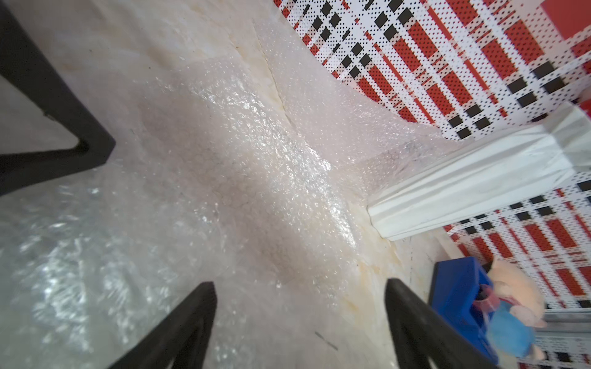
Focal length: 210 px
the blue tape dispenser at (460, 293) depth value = 322 millimeters
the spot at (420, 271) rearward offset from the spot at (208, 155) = 156 millimeters
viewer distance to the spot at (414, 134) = 329 millimeters
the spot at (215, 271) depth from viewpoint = 181 millimeters
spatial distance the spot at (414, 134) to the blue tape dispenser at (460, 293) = 243 millimeters
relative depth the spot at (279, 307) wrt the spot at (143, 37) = -37 millimeters
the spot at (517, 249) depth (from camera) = 485 millimeters
